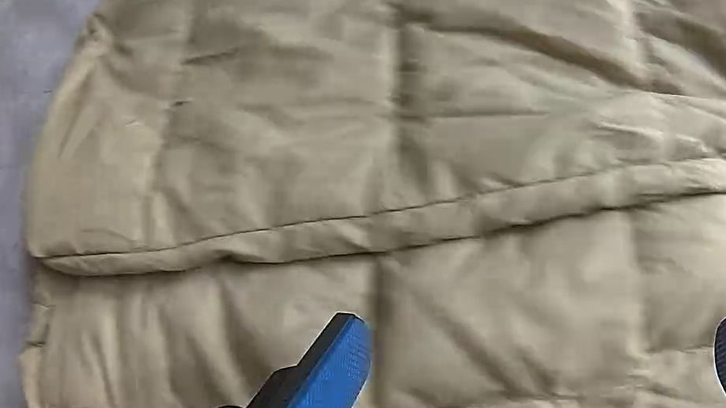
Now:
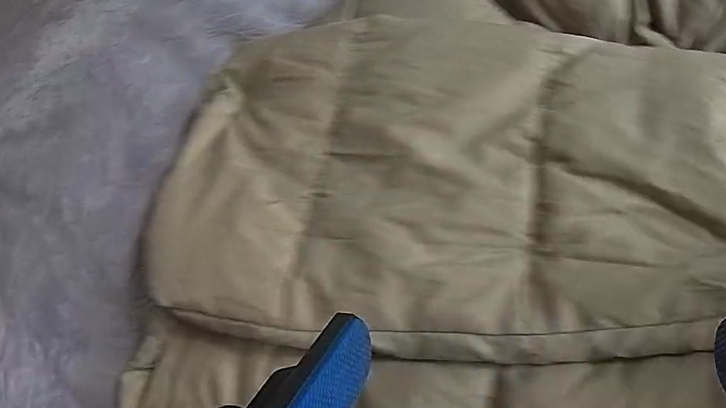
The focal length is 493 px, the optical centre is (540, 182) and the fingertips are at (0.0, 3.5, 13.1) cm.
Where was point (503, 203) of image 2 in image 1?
[364, 70]
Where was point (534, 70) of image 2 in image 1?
out of view
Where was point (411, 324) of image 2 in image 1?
[272, 218]
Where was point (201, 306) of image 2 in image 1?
[69, 246]
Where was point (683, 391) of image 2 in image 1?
[598, 255]
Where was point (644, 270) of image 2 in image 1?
[528, 118]
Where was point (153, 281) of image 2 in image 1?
[27, 235]
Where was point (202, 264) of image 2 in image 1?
[66, 201]
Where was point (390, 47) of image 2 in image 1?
out of view
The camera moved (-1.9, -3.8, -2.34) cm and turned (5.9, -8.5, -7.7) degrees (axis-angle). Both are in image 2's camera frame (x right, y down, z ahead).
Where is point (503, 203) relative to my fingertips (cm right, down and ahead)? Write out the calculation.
Match in image 1: (364, 70)
Lens distortion: too large to triangulate
Estimated depth ≈ 20.0 cm
Right of the camera = (x - centre x) · depth / focal length = (503 - 540) · 20.0 / 493 = -1.5 cm
Down from the camera = (y - centre y) · depth / focal length = (203 - 182) · 20.0 / 493 = 0.9 cm
Offset = (right, down, depth) - fingertips = (-1.5, 0.9, 20.0) - (0.0, 3.5, 13.1) = (-1.5, -2.6, 6.9) cm
Would the fingertips close on that exact spot? no
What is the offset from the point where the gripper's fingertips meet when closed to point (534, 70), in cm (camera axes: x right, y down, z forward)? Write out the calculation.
Match in image 1: out of view, so can't triangulate
Estimated depth ≈ 22.7 cm
Right of the camera = (x - centre x) · depth / focal length = (534 - 540) · 22.7 / 493 = -0.3 cm
Down from the camera = (y - centre y) · depth / focal length = (70 - 182) · 22.7 / 493 = -5.2 cm
Offset = (right, down, depth) - fingertips = (-0.3, -5.2, 22.7) - (0.0, 3.5, 13.1) = (-0.3, -8.7, 9.6) cm
Would the fingertips close on that exact spot? no
